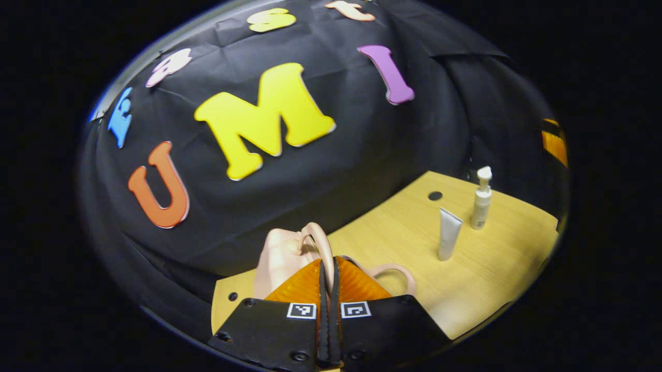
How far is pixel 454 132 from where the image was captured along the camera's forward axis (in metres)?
0.57

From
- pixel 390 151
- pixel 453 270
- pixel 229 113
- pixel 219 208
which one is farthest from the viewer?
pixel 390 151

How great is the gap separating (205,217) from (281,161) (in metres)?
0.33

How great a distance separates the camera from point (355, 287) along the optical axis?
0.08 metres

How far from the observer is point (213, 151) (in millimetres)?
362

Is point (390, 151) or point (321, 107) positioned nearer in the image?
point (321, 107)

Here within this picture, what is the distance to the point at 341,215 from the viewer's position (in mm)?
542

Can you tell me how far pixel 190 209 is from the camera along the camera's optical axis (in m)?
0.39

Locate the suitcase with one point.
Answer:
[282, 258]

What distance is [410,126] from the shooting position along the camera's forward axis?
493mm

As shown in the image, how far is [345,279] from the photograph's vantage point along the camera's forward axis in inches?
3.69

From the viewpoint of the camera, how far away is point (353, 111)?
428mm

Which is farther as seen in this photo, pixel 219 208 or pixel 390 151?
pixel 390 151

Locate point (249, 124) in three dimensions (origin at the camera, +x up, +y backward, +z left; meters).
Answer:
(0.192, -0.365, 0.215)

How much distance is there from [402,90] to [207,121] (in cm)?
62.7

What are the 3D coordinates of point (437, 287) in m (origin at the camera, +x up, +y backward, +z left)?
(-0.244, -0.234, -0.231)

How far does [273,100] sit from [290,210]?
1.195 feet

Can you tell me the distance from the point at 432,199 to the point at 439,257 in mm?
268
